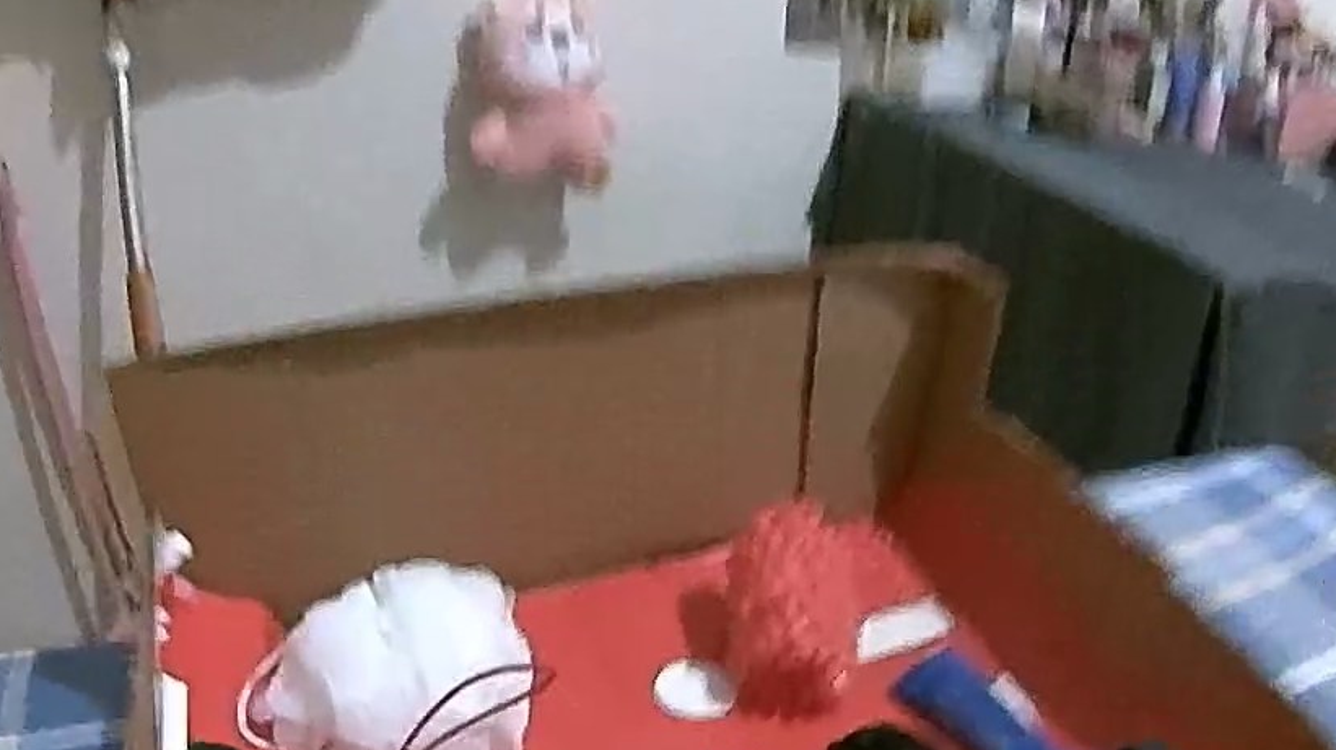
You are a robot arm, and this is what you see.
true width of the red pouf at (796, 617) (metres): 0.050
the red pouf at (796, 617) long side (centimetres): 8.4
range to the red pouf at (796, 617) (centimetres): 36.5
